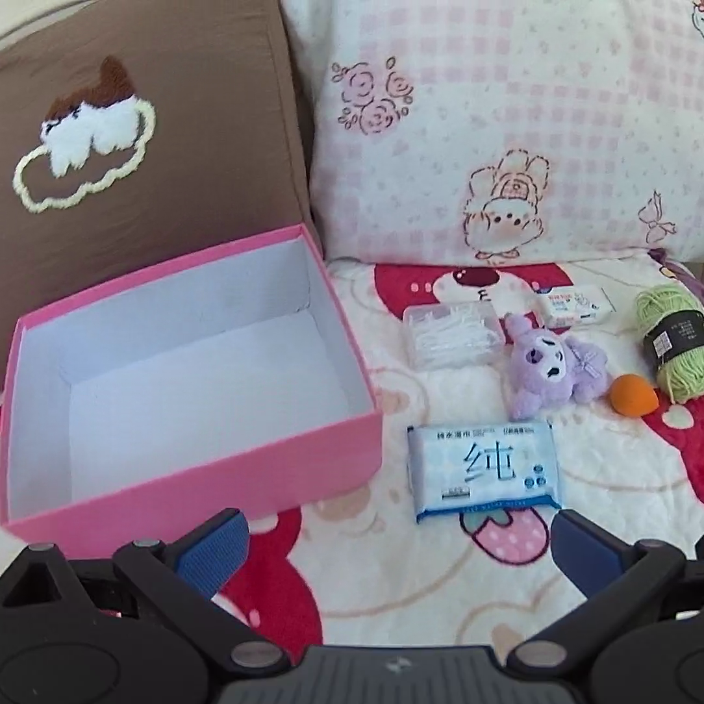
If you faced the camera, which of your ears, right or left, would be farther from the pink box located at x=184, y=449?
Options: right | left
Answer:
left
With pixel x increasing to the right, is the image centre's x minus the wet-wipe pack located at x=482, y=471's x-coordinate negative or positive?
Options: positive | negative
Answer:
negative
